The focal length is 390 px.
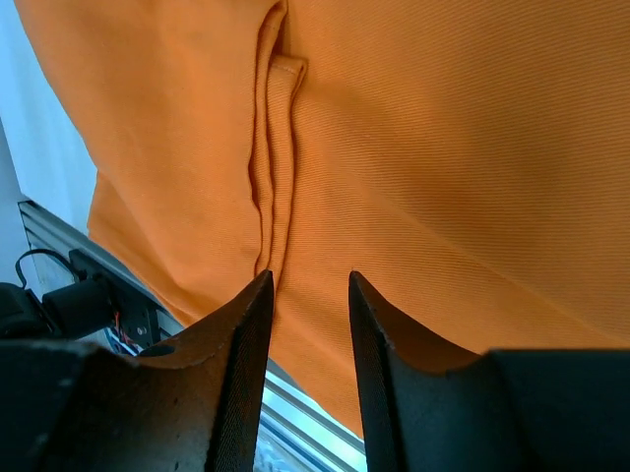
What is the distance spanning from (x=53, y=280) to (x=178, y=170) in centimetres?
51.3

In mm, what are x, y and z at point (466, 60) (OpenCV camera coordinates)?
(52, -61, 133)

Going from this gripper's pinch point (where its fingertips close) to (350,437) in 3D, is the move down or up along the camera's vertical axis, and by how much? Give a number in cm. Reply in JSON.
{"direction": "down", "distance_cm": 12.2}

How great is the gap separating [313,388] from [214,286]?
0.103m

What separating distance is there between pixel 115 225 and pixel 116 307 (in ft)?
0.519

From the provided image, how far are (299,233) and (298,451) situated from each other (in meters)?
0.197

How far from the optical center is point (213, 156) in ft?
0.799

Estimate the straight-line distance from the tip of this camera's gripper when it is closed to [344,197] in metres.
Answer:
0.066

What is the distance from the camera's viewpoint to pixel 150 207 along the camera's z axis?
29.0 cm

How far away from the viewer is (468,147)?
0.481 ft

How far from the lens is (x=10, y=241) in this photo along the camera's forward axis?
25.40 inches

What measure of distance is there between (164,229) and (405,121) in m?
0.209

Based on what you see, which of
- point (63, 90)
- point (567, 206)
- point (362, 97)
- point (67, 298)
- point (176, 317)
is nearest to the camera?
point (567, 206)

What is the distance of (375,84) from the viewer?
6.46 inches

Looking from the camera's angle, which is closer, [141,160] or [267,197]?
[267,197]

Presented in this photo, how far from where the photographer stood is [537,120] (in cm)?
12.8

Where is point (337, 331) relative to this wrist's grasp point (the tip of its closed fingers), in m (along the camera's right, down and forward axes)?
(0.015, 0.039, 0.078)

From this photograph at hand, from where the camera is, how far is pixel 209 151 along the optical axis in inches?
9.65

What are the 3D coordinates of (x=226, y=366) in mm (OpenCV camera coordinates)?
(-18, 26, 76)

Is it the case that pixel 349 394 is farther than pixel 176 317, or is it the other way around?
pixel 176 317

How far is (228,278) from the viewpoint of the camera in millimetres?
274

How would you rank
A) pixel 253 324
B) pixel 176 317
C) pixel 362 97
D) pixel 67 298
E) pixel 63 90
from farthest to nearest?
pixel 67 298, pixel 176 317, pixel 63 90, pixel 362 97, pixel 253 324

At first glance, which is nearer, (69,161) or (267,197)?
(267,197)

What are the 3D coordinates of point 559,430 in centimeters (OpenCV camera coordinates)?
(1.9, 1.5, 3.0)

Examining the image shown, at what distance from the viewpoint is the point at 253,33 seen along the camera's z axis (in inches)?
7.41

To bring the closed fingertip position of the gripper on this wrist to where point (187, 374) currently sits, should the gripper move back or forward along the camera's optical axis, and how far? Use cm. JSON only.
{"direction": "back", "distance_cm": 9.5}

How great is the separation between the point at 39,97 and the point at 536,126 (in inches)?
20.25
